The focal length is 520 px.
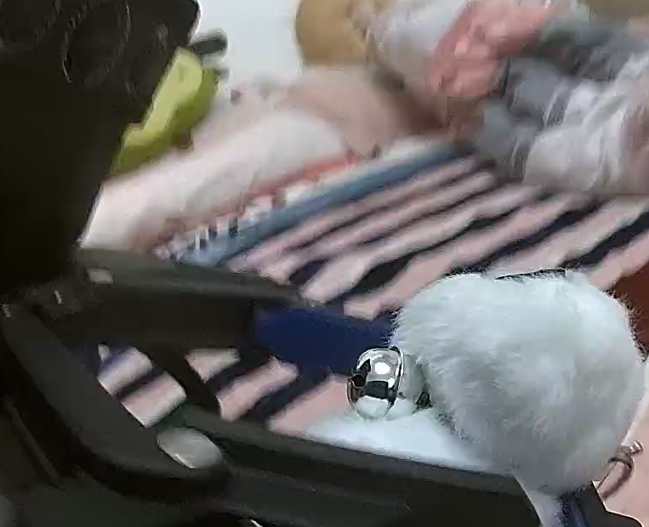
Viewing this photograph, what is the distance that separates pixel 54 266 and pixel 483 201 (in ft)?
1.83

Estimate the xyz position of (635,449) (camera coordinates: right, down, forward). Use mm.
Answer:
(159, 95, 224)

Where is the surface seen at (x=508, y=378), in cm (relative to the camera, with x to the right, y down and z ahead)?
(2.7, 1.7, 7.3)

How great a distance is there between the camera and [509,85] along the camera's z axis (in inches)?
27.62

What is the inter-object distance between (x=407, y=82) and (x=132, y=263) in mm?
863

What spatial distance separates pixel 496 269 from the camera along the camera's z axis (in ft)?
1.50

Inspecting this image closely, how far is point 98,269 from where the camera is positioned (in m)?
0.14

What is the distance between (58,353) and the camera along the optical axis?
80 mm

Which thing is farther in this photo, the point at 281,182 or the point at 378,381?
the point at 281,182

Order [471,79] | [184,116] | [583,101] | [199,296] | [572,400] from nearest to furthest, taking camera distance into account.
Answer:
[572,400] < [199,296] < [583,101] < [471,79] < [184,116]

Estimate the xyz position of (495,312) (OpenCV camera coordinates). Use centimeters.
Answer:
(2.6, 0.7, 7.6)

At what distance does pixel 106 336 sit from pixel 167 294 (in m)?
0.02

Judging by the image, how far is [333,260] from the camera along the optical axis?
554 millimetres

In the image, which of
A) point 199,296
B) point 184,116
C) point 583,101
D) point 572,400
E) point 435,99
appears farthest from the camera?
point 184,116

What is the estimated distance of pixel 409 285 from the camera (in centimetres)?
46.9

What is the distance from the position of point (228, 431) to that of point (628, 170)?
62.2 cm

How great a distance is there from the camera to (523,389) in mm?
73

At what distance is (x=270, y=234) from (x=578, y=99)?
435mm

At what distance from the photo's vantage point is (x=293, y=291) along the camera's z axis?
0.490 feet

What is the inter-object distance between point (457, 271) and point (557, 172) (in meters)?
0.24

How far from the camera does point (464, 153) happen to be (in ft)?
2.68

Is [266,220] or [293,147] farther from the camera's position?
[293,147]

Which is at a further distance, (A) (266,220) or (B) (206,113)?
(B) (206,113)
